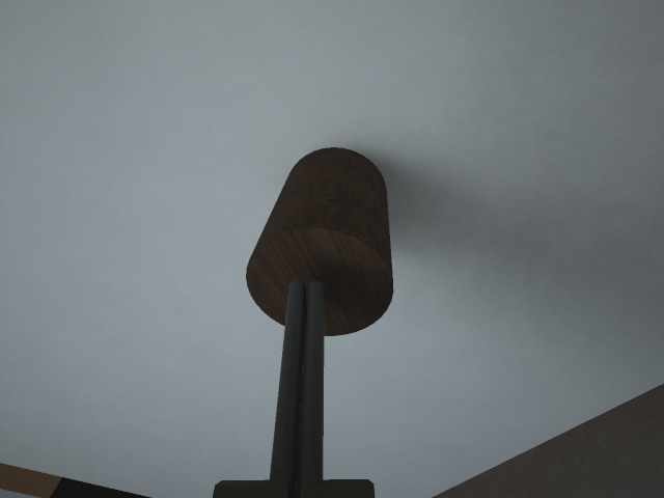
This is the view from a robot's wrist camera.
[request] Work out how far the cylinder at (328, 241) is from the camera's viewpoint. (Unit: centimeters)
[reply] 11.7 cm
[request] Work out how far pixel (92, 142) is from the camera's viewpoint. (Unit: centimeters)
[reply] 18.7 cm
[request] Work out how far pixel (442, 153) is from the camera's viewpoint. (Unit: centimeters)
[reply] 17.1 cm
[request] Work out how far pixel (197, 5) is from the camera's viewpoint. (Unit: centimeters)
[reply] 14.2 cm
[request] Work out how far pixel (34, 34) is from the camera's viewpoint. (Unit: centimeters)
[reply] 15.6 cm
